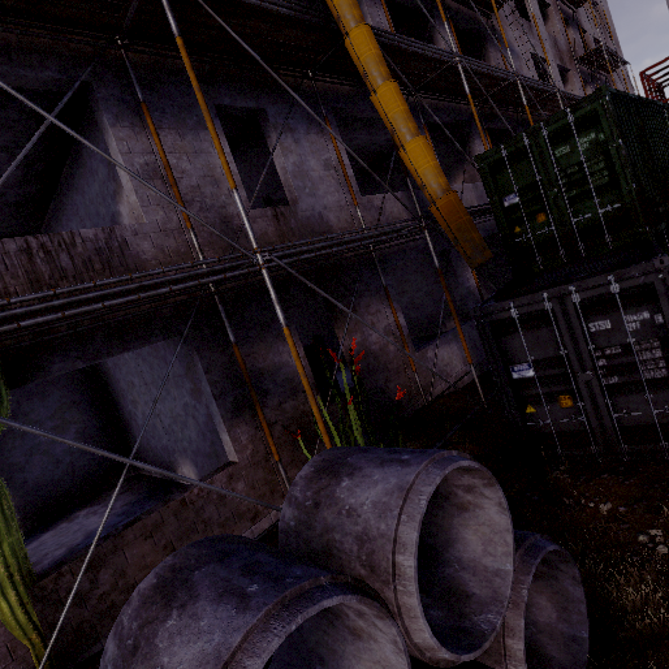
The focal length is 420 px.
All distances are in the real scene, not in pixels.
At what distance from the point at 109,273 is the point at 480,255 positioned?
5.37 metres

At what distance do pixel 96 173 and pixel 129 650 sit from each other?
8.48 metres

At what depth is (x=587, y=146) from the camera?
267 inches

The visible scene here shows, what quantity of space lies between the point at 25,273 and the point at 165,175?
2.56m

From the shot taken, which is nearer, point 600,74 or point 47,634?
point 47,634

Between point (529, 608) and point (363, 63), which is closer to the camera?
point (529, 608)

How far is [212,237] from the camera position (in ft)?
23.5

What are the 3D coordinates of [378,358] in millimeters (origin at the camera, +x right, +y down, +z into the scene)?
(996, 516, 9219)

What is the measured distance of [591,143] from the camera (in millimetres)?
6722

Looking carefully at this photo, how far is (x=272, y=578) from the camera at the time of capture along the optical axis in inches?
83.9

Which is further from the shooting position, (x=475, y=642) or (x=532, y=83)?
(x=532, y=83)

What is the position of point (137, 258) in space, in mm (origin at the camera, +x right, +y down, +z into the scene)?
(-2912, -1148, 6325)

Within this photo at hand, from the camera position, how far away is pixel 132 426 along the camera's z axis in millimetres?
12048

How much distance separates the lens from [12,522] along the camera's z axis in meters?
5.06

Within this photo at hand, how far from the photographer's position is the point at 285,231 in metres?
8.17

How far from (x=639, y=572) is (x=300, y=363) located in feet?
13.9

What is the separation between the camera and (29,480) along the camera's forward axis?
1157cm

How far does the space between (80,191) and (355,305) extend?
6484 mm

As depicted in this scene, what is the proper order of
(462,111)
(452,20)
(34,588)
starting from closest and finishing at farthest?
(34,588), (462,111), (452,20)

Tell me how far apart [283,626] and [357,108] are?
1092 centimetres

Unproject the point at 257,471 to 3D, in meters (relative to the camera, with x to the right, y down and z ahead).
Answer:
(-1.24, 2.23, 6.98)

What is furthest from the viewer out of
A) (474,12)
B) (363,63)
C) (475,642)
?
(474,12)

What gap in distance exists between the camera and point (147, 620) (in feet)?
7.58
